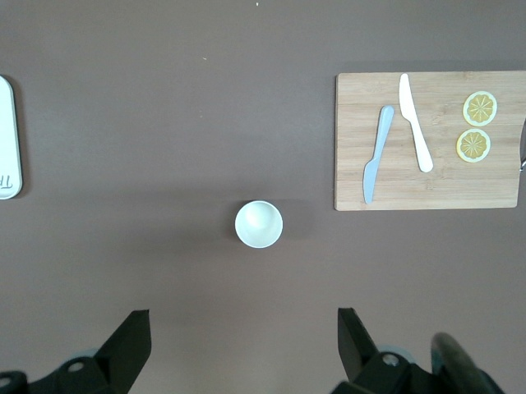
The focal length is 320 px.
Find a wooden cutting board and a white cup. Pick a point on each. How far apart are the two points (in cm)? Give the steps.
Wooden cutting board: at (457, 184), depth ≈ 57.5 cm
White cup: at (258, 221), depth ≈ 57.1 cm
Difference in the image plane ≈ 36.8 cm
Depth difference = 57.5 − 57.1 = 0.4 cm
Distance = √(difference in the image plane² + depth difference²) = √(36.8² + 0.4²) = 36.8 cm
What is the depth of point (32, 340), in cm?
62.0
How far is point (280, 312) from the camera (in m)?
0.617
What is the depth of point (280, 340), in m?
0.626
